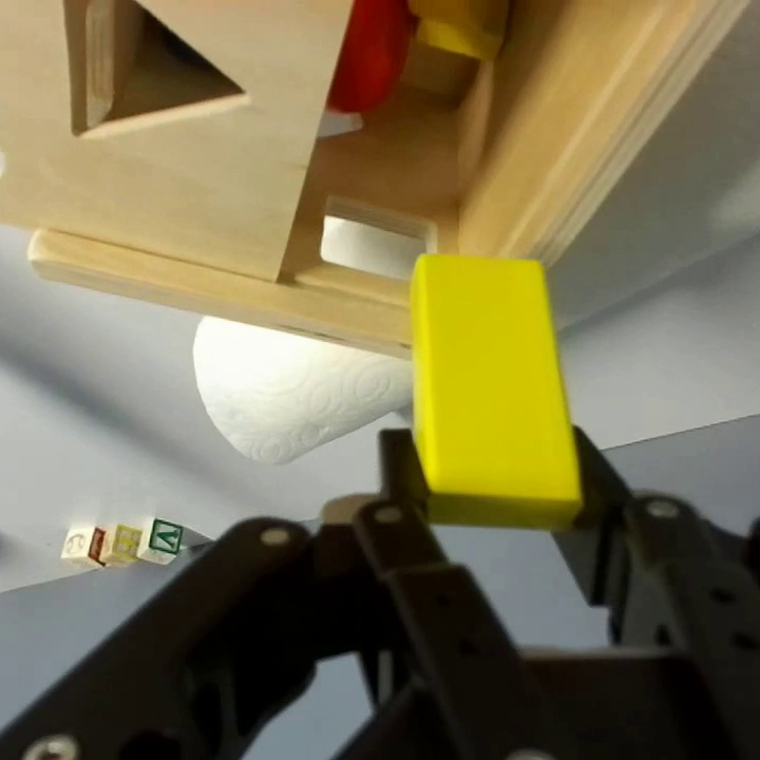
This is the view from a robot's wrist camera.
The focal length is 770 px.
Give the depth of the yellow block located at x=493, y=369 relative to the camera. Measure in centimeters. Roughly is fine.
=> 17 centimeters
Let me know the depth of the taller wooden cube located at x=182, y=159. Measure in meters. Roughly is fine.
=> 0.20 meters
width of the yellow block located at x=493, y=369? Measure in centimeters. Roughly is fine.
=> 3 centimeters
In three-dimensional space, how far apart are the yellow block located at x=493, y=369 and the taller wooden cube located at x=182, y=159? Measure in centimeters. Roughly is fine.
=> 10 centimeters
